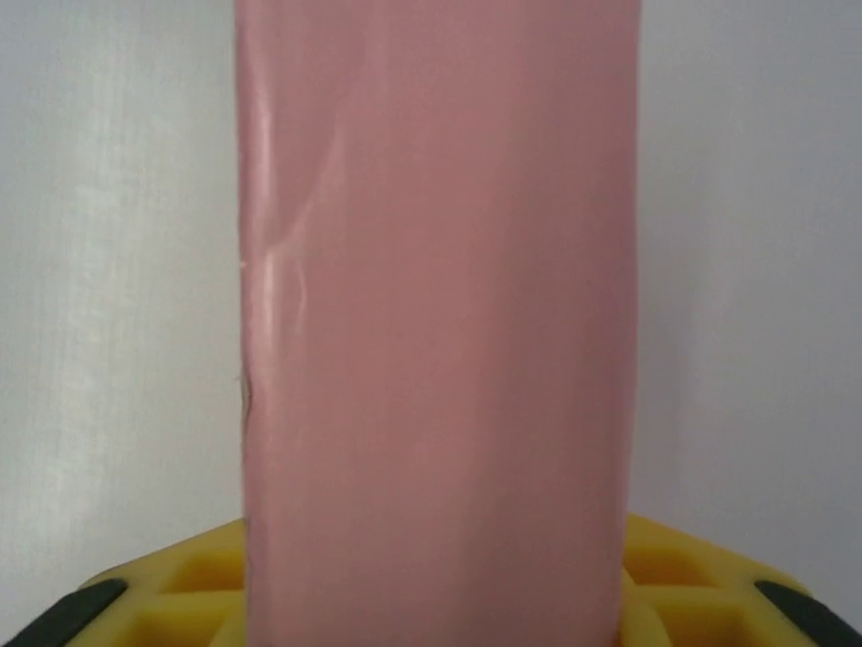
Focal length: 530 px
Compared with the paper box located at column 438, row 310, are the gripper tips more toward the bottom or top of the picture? The gripper tips are nearer the bottom of the picture than the paper box located at column 438, row 310.
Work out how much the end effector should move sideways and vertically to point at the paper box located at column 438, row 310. In the plane at right angles to the fingers, the tool must move to align with the paper box located at column 438, row 310 by 0.0 centimetres to the left and 4.9 centimetres up.
